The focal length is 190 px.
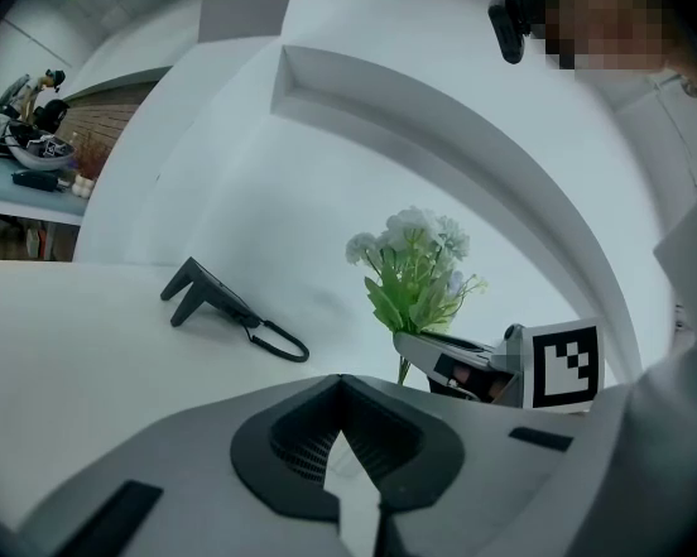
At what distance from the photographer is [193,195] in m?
0.399

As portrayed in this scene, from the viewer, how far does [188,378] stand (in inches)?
7.56

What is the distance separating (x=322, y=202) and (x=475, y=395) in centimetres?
49.5

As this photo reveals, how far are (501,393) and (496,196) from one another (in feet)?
2.043

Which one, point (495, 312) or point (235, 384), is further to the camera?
point (495, 312)

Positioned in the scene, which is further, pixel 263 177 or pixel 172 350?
pixel 263 177

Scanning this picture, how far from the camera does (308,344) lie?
48.0 centimetres

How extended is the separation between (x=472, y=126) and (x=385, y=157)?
25.1cm

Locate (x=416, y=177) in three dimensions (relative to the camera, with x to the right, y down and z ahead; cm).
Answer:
(19.0, -28.3, 48.7)

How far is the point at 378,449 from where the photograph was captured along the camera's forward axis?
72 millimetres

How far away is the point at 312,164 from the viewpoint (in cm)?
48.1

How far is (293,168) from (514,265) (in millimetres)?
725

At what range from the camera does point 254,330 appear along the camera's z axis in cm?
41.3

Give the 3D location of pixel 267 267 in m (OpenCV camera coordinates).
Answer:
(-0.216, -0.031, 0.479)

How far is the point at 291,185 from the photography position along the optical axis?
1.575 ft

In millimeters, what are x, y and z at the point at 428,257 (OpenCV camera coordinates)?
(85, -23, 193)

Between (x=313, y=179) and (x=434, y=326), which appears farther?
(x=313, y=179)

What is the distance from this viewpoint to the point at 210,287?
11.11 inches

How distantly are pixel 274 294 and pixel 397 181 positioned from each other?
17.82 inches

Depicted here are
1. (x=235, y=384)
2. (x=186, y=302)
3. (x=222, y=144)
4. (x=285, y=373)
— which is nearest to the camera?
(x=235, y=384)

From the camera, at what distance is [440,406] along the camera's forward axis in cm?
6.7

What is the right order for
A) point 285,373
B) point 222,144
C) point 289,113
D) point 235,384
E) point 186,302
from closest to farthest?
point 235,384
point 186,302
point 285,373
point 222,144
point 289,113

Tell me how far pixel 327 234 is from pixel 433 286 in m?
0.347
